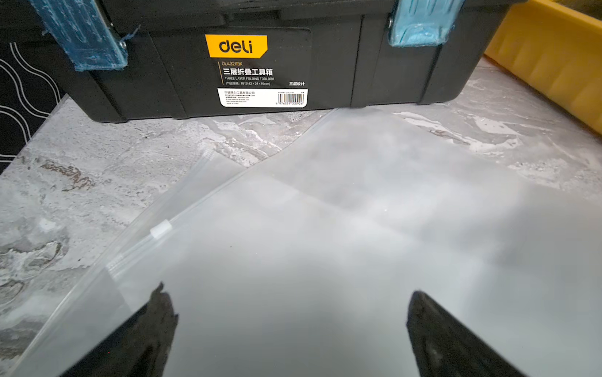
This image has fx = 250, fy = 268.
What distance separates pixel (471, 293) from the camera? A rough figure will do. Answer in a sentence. I'd say 148mm.
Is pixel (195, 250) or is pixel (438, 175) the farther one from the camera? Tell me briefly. pixel (438, 175)
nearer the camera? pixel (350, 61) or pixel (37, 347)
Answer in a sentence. Pixel (37, 347) is the nearer one.
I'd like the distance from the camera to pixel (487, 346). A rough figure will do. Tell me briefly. Somewhere near 72mm.
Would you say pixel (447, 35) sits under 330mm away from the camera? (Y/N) Y.
